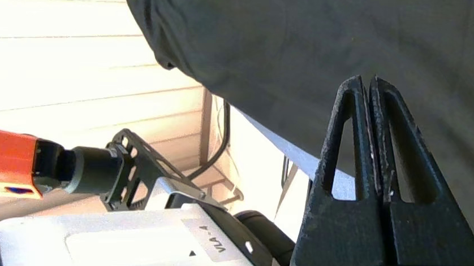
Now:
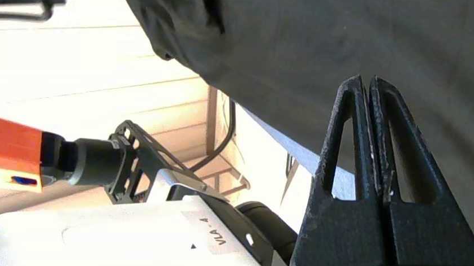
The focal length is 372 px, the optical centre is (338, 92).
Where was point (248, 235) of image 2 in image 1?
[247, 242]
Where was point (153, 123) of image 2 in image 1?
[147, 133]
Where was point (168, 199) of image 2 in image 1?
[167, 207]
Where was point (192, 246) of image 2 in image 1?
[191, 253]
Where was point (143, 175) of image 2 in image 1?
[141, 183]
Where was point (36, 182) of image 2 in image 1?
[31, 190]
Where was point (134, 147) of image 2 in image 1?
[132, 155]
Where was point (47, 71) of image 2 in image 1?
[41, 80]
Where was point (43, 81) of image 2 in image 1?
[38, 89]
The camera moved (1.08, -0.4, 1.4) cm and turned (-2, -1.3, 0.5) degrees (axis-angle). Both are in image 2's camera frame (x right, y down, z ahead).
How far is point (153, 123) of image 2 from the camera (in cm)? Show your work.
In image 1: (147, 133)
Lens distortion: small
With the camera's turn undone = (147, 133) rotated by (2, 1.3, -0.5) degrees = (158, 121)
Shift in x = 158 - 153 = 5 px, too small to triangulate
Depth ≈ 139.5 cm
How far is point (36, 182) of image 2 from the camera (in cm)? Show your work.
In image 1: (31, 190)
Lens distortion: too large to triangulate
Depth ≈ 55.8 cm
